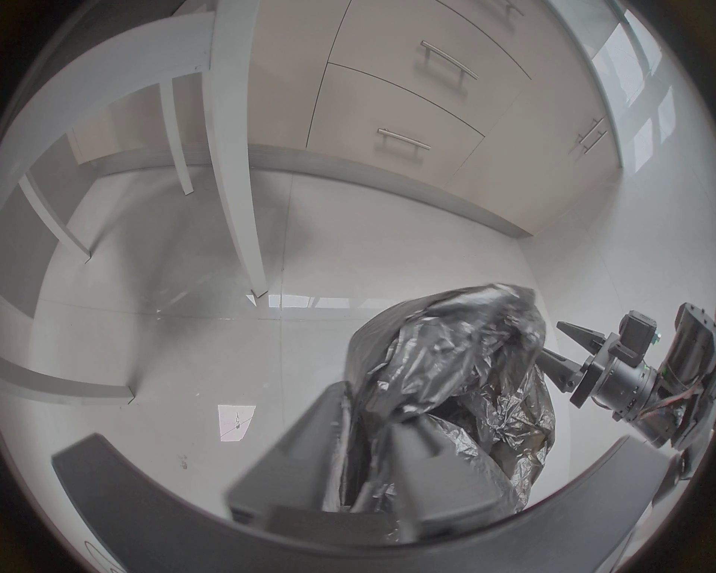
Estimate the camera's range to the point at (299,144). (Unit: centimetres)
About 41.0 centimetres.
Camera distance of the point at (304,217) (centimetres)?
It's 47.2 centimetres away.
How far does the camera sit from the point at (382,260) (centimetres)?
The point at (382,260) sits about 49.7 centimetres away.
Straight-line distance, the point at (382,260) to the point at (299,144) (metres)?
approx 0.371 metres
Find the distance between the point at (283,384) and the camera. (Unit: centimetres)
Its depth is about 29.9 centimetres.
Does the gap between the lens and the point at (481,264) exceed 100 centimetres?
no
